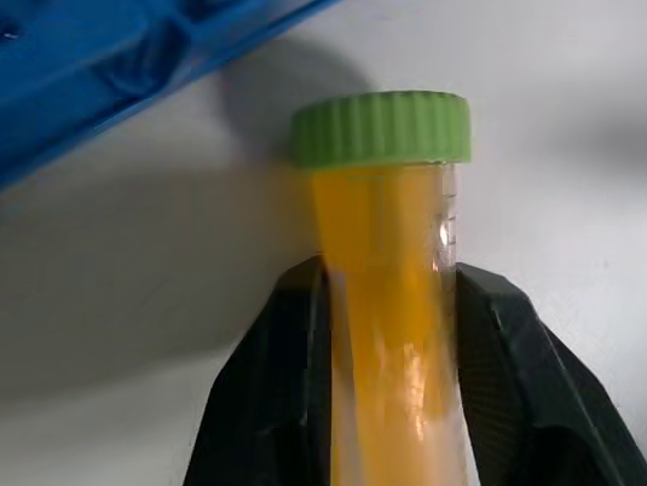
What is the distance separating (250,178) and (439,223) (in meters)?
0.040

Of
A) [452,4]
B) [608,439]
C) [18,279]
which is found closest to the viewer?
[608,439]

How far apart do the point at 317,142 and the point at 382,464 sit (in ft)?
0.201

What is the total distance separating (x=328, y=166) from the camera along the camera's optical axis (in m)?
0.082

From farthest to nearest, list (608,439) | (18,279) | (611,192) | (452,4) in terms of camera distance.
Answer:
(611,192)
(452,4)
(18,279)
(608,439)

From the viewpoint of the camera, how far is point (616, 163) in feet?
0.505

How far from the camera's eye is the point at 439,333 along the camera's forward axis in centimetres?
8.8

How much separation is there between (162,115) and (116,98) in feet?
0.055

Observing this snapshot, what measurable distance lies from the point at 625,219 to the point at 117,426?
163mm

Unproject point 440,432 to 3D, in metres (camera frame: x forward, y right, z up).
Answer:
(0.090, 0.022, -0.036)

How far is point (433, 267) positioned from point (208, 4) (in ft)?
0.183

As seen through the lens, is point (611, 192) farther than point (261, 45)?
Yes

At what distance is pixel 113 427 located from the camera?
0.309 feet

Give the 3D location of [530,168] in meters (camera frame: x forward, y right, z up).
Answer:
(0.136, 0.061, 0.022)

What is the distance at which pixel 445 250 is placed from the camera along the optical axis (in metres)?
0.089

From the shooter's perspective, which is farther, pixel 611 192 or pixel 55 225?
pixel 611 192

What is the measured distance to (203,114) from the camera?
97 mm

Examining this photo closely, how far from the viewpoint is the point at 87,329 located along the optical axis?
3.60 inches

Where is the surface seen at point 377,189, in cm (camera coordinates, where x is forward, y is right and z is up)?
(8.3, 1.0, 0.9)

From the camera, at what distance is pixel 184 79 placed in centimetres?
8.8

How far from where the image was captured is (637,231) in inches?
6.32

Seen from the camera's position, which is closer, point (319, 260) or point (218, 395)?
point (218, 395)

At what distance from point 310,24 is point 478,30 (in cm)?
5.1
